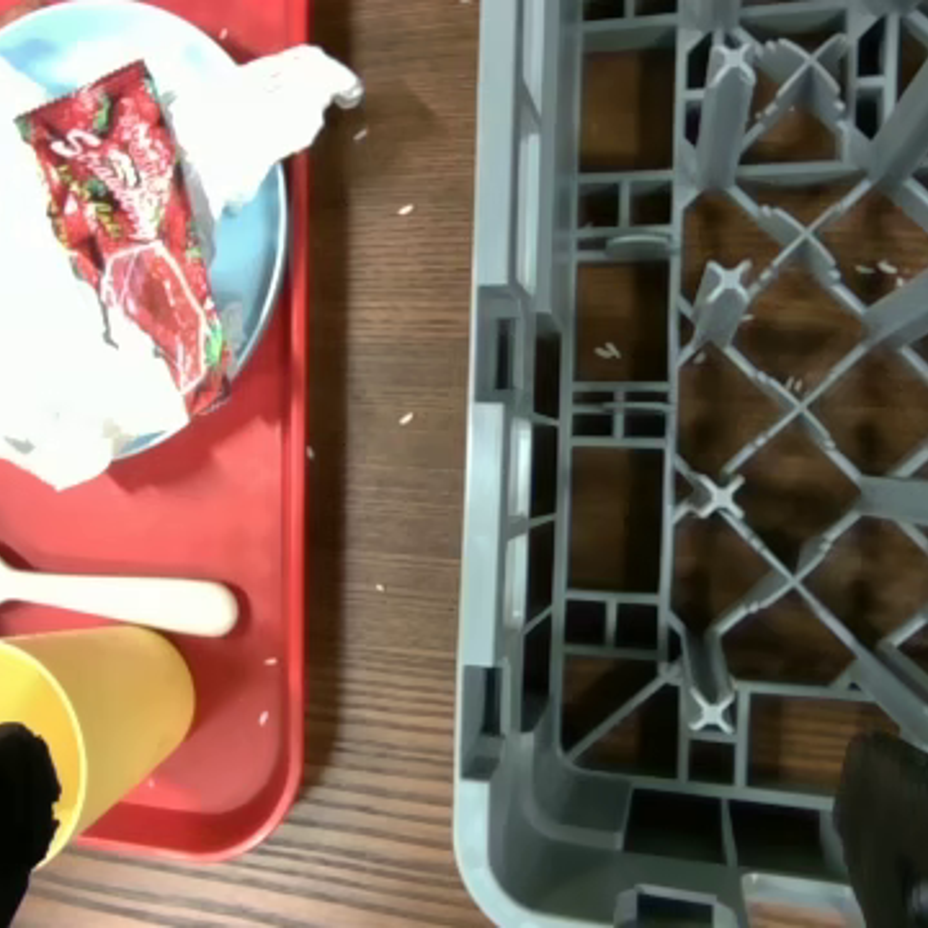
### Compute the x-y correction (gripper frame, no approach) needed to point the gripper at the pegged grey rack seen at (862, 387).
139 mm to the right / 22 mm down

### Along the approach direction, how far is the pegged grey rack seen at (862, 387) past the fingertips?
192 mm

